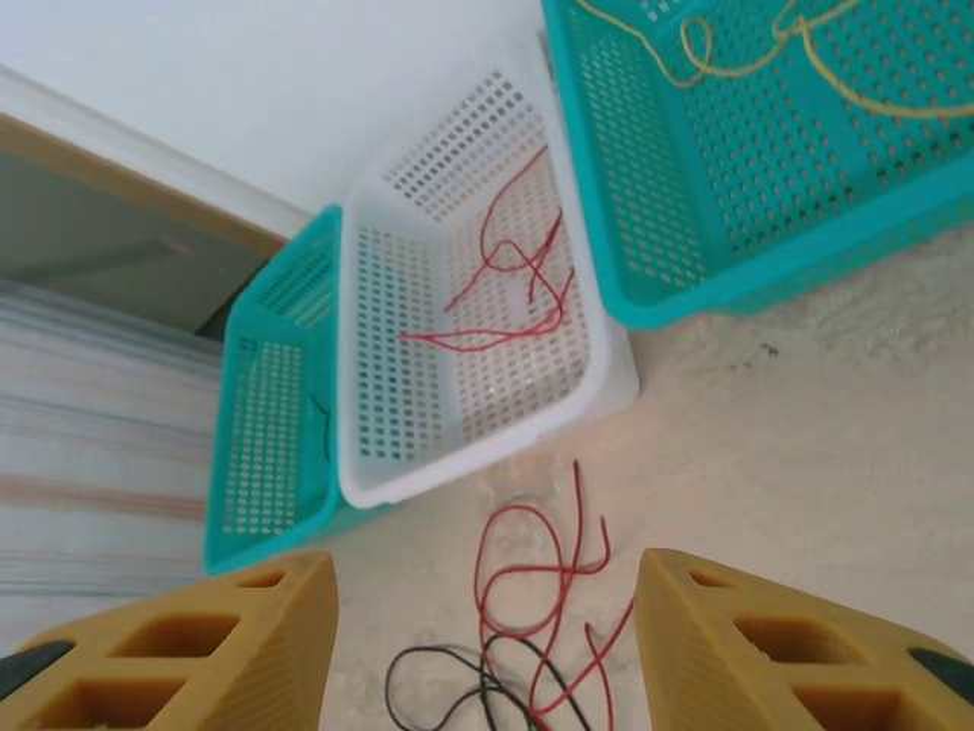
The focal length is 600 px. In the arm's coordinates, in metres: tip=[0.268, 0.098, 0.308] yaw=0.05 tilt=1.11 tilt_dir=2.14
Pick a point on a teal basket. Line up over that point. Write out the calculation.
Teal basket: at (738, 194)
Where the gripper would land: (929, 614)
Gap right in the image ≈ -0.041 m
Gap up in the image ≈ 0.267 m
Image right, in the arm's axes = (cos(yaw), sin(yaw)) = (cos(0.05), sin(0.05)) = (0.999, 0.050)
Image up, in the arm's axes = (-sin(yaw), cos(yaw)) = (-0.050, 0.999)
Move = gap right × image right + gap up × image up = -0.041 × (0.999, 0.050) + 0.267 × (-0.050, 0.999) = (-0.054, 0.265) m
New position = tip + move = (0.268, 0.098) + (-0.054, 0.265) = (0.214, 0.363) m
Length of the move = √((-0.054)² + 0.265²) = 0.270 m
Lined up before the move (within 0.02 m)? 0.270 ≥ 0.02, so no
